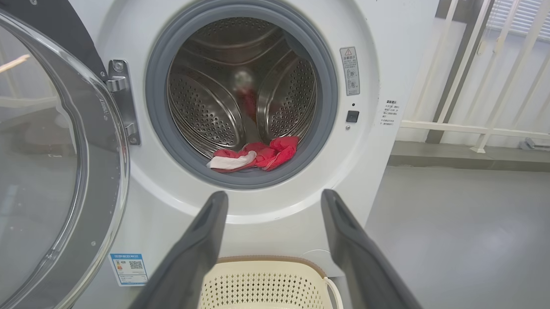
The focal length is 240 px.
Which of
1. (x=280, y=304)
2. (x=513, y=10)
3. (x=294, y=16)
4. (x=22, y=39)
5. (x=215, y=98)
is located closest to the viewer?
(x=22, y=39)

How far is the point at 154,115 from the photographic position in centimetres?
42.0

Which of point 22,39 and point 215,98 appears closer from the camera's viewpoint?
point 22,39

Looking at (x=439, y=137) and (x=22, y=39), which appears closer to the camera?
(x=22, y=39)

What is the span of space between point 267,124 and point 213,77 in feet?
0.732

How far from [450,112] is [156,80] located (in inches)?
60.49

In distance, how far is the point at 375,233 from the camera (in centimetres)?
83.8

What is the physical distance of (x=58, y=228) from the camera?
0.290m

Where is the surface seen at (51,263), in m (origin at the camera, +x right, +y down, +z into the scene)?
(-0.267, 0.131, 0.273)

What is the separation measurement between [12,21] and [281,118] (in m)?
0.629

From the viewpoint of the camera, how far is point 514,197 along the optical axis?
1.096 m

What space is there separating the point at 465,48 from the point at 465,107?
1.056 feet

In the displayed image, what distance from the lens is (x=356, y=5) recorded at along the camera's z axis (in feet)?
1.188

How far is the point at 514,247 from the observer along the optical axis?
0.814 metres

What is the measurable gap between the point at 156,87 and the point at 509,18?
1.582 metres

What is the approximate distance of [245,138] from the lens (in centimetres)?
85.5

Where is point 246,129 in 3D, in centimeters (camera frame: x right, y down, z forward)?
(-10.1, -8.6, 84.6)

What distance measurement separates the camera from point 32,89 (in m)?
0.236

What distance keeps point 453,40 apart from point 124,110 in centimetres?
152.9

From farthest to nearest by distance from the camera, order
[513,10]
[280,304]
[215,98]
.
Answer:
1. [513,10]
2. [215,98]
3. [280,304]

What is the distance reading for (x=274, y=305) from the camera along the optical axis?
56.0cm

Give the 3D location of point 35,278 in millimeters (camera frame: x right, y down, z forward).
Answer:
(-273, 141, 255)

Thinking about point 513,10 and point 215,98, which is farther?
point 513,10
